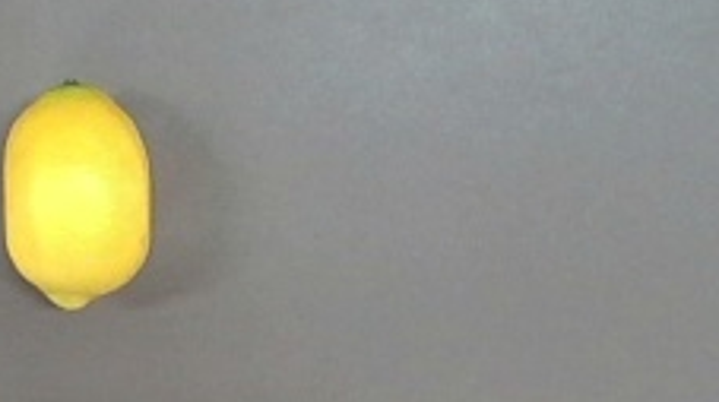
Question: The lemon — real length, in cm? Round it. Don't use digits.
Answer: nine centimetres

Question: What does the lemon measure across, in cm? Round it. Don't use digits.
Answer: six centimetres

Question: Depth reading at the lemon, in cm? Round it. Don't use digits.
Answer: forty-eight centimetres

